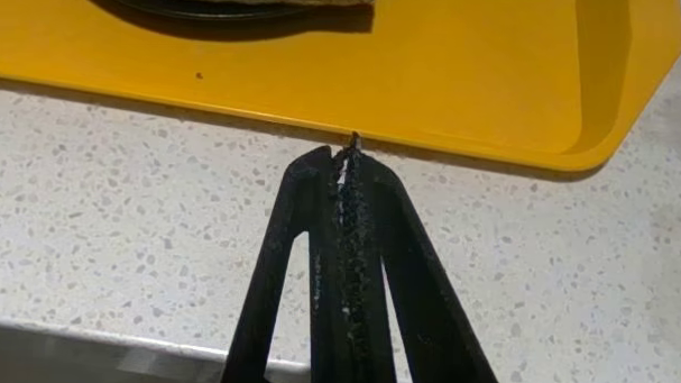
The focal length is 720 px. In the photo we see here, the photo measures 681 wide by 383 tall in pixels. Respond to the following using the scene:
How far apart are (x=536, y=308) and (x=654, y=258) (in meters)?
0.058

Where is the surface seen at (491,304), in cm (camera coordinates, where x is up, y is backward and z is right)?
(-4.4, -28.8, 5.8)

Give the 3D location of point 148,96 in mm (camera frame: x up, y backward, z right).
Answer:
(40, -303, -81)

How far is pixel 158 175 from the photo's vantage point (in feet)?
0.969

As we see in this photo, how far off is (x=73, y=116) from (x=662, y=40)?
260mm

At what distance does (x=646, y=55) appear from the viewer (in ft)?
1.086

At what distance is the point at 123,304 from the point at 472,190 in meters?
0.151

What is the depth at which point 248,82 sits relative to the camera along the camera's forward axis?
326mm

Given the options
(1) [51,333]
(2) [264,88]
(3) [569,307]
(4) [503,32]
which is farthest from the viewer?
(4) [503,32]

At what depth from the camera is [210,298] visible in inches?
10.73

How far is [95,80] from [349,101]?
11.1cm

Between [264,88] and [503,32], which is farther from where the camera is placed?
[503,32]

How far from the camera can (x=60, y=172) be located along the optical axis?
0.290 metres

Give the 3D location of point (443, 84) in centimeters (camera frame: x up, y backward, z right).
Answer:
(4.9, -34.1, 4.7)

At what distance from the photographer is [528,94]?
13.56 inches

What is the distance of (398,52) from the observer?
34.7cm

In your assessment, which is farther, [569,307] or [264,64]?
[264,64]

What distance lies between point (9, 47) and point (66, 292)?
0.125m

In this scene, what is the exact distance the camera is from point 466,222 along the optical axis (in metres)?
0.305

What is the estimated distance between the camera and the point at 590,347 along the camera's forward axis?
0.285 metres

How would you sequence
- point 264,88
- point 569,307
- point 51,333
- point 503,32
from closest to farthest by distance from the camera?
point 51,333 → point 569,307 → point 264,88 → point 503,32

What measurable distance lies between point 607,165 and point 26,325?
0.251m

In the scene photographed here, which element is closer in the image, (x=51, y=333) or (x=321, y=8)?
(x=51, y=333)
